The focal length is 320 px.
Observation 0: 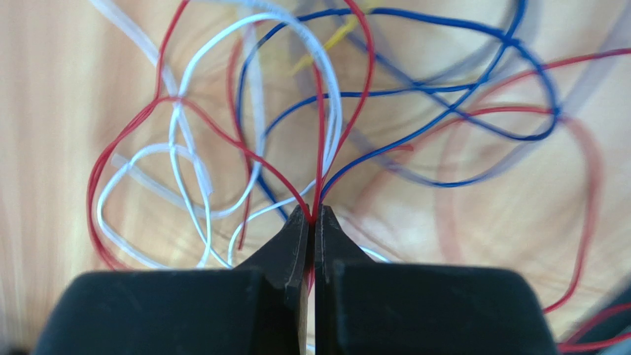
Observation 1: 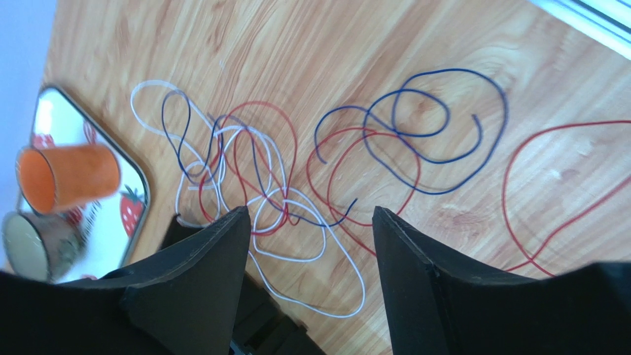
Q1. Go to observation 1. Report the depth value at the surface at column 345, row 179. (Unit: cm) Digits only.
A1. 31.4

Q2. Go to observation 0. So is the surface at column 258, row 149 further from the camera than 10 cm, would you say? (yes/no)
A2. yes

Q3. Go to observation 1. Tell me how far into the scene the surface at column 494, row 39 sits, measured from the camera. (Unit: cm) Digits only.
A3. 24.0

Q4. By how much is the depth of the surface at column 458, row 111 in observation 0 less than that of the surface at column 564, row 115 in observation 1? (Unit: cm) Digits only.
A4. 10.2

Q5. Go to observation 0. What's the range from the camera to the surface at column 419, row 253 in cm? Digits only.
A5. 15.7

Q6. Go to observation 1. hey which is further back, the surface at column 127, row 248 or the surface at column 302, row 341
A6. surface at column 127, row 248

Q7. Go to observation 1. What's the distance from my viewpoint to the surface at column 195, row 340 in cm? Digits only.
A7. 8.2

